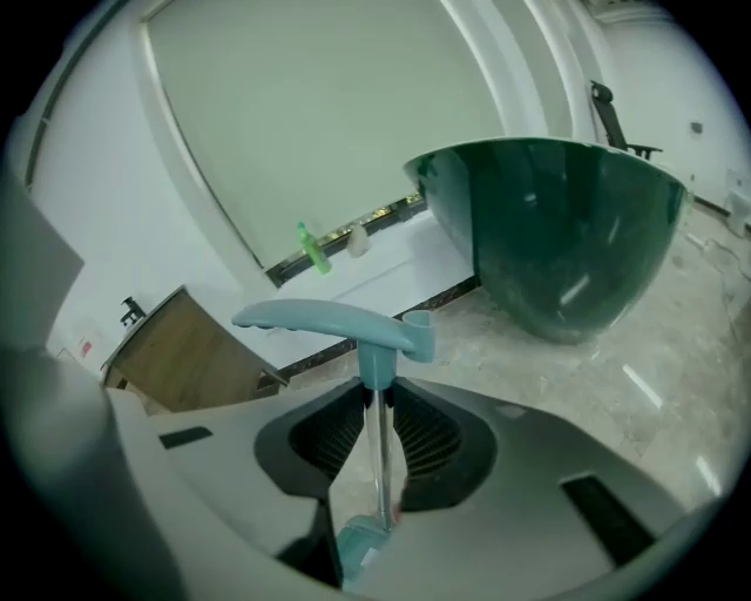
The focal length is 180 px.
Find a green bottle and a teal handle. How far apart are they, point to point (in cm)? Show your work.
Green bottle: pixel (311, 247), depth ~ 70.3 cm
Teal handle: pixel (373, 357), depth ~ 10.0 cm
Offset in the image plane ~ 36.4 cm
Depth offset = 70.3 - 10.0 = 60.3 cm
Straight-line distance = sqrt(offset in the image plane**2 + depth offset**2) = sqrt(36.4**2 + 60.3**2) = 70.4 cm
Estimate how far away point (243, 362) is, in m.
0.732
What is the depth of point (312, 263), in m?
0.963
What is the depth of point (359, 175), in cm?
69.9
